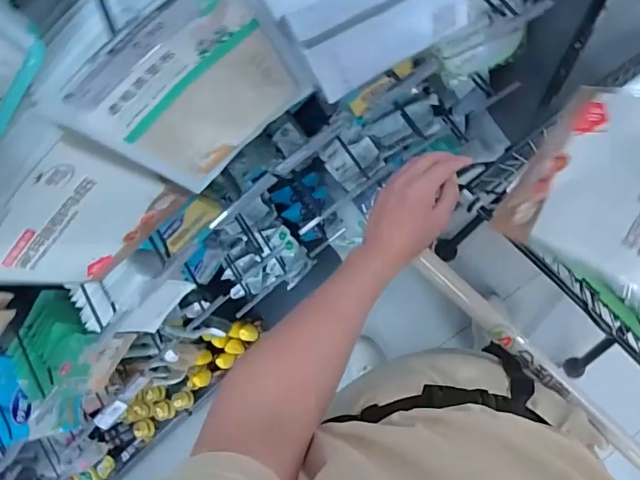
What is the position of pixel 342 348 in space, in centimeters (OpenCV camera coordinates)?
(1.9, 9.5, 44.8)

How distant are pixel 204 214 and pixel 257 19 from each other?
44.9cm

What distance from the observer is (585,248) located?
37.1cm

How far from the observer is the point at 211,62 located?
0.45 m

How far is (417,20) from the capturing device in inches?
19.21

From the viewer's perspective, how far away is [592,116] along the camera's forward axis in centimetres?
44.7

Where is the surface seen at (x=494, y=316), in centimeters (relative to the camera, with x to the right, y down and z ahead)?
(20.5, 9.0, 57.5)

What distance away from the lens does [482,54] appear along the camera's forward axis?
0.78m

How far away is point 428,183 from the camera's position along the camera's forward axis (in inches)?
21.37

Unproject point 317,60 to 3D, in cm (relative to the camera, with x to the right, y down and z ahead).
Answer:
(-1.2, -17.5, 48.9)

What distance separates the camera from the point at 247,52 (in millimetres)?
473

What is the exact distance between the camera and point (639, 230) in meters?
0.33

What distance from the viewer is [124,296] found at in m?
0.78
